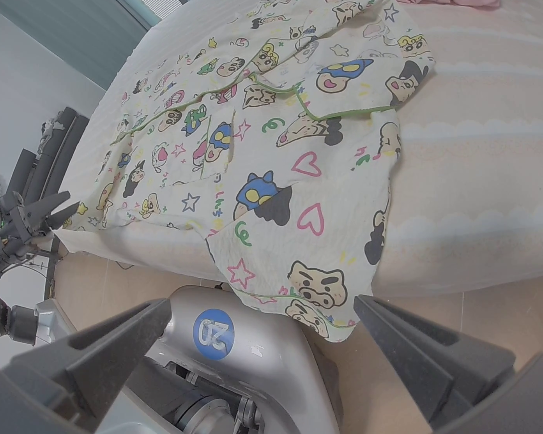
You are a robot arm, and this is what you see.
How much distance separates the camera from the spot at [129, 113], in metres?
The spot at [129, 113] sits about 0.373 metres away.
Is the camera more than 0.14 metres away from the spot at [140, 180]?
yes
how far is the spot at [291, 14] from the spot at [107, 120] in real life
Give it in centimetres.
Around 65.3 centimetres, point to point.
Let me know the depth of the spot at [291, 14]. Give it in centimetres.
About 23.1 centimetres from the camera.
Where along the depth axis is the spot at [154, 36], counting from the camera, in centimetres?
Estimated at 70.5 centimetres.
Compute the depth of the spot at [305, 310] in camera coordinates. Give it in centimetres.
That's 19.0 centimetres.
